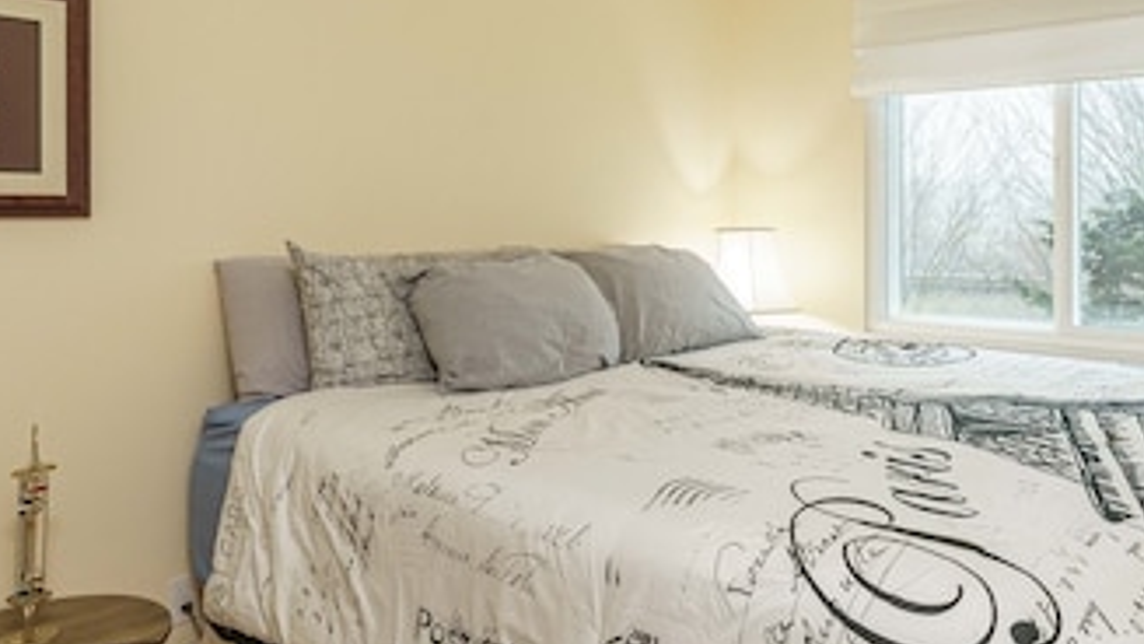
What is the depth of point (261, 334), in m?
2.287
